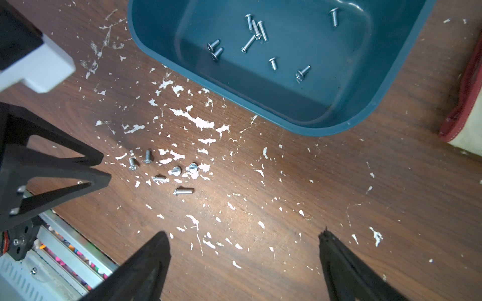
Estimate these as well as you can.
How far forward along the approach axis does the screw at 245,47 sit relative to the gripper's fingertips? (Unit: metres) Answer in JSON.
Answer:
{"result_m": 0.171}
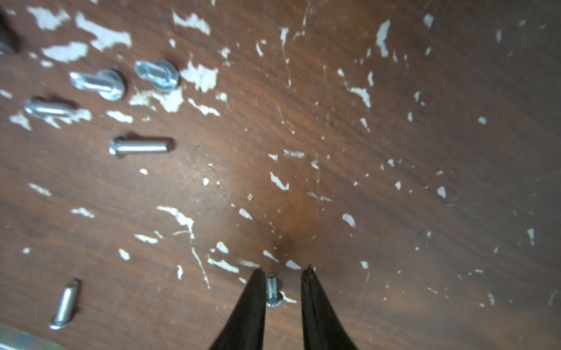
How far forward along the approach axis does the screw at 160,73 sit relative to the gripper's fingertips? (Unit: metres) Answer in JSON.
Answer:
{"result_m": 0.025}
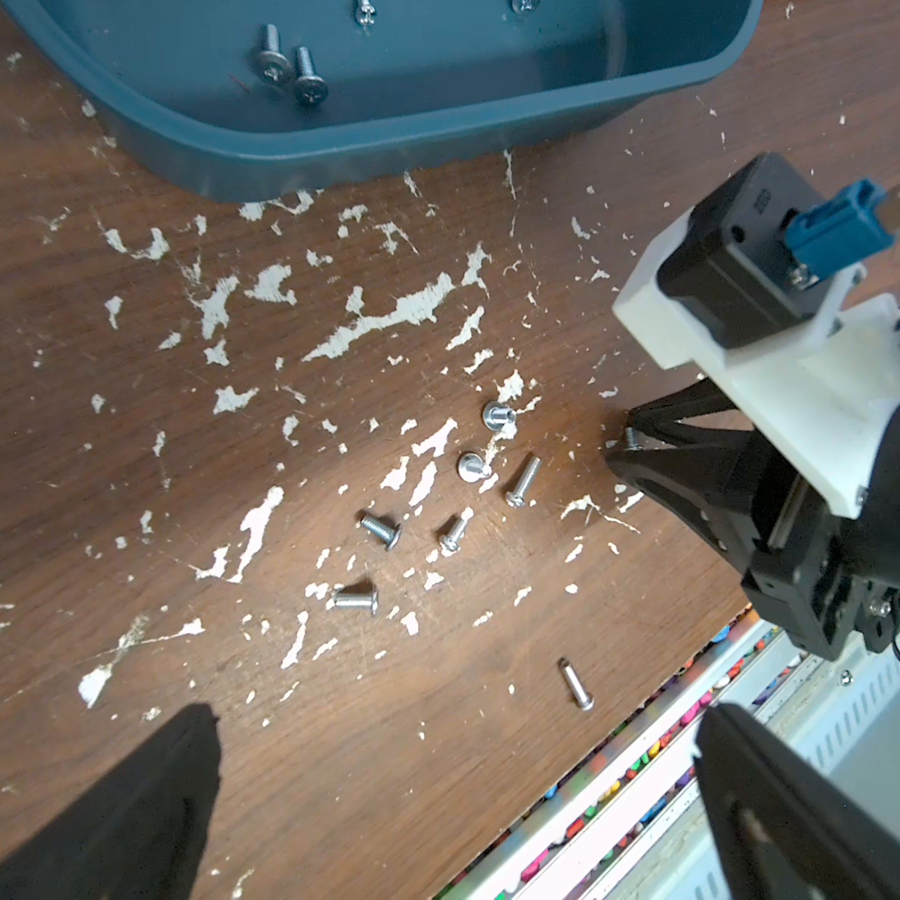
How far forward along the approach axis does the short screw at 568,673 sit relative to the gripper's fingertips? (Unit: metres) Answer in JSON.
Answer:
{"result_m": 0.107}
